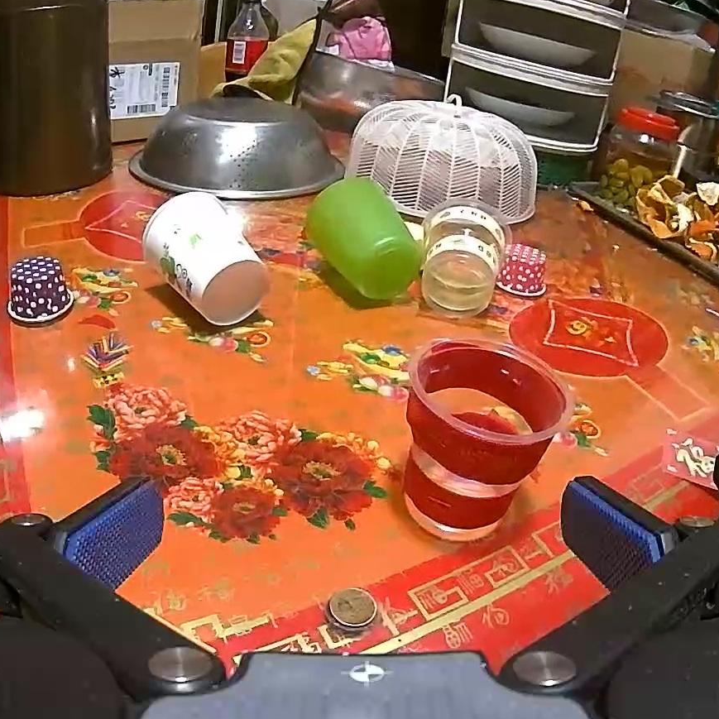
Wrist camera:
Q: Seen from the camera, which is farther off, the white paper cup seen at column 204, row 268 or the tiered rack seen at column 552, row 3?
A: The tiered rack.
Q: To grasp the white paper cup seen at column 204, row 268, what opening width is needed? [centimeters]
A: 6.5 centimeters.
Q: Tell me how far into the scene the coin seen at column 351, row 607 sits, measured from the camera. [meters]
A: 0.244 meters.
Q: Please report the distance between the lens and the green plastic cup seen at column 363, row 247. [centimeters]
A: 44.7 centimeters.
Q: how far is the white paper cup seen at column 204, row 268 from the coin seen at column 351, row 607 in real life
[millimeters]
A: 235 millimeters.
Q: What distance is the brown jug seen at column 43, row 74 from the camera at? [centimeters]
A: 53.4 centimeters.
